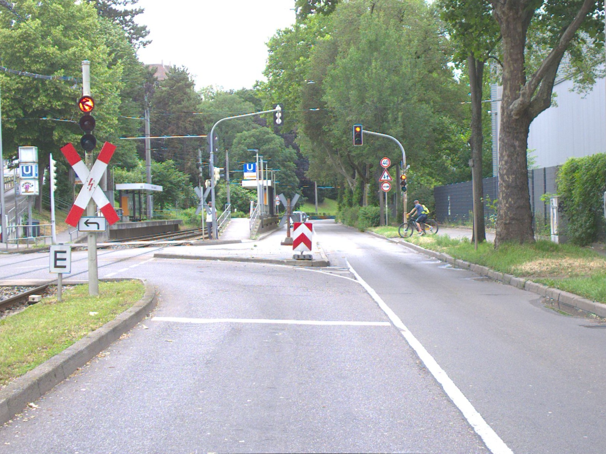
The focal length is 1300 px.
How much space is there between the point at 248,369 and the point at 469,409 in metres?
2.67

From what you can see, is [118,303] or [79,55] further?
[79,55]

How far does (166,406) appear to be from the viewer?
31.4ft

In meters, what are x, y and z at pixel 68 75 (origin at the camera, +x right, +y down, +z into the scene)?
(-12.45, -8.01, 69.10)

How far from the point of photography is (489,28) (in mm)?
32903

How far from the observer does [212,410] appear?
30.6 ft

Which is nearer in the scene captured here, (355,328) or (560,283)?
(355,328)

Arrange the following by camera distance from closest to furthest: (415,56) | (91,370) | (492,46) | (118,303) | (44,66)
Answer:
(91,370) → (118,303) → (492,46) → (44,66) → (415,56)

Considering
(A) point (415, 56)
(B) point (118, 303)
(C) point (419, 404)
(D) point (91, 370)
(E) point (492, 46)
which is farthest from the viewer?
(A) point (415, 56)

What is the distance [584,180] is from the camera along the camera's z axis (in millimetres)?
40869

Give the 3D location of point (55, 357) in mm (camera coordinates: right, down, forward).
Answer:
(-2157, 1132, 11314)

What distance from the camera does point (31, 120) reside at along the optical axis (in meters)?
71.1

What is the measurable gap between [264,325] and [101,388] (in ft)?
19.4

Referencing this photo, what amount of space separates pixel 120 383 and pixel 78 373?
40 centimetres

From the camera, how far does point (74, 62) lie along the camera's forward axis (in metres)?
70.0

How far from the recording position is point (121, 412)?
9.28 metres

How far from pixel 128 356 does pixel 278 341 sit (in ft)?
7.21

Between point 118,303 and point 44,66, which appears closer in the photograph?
point 118,303

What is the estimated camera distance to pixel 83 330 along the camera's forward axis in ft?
44.7

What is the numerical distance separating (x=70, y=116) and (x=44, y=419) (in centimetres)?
6325

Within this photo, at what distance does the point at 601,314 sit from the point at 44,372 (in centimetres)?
1071

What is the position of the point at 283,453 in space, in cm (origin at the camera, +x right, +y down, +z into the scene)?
(-12, 137, 787)

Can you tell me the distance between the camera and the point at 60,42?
69757mm
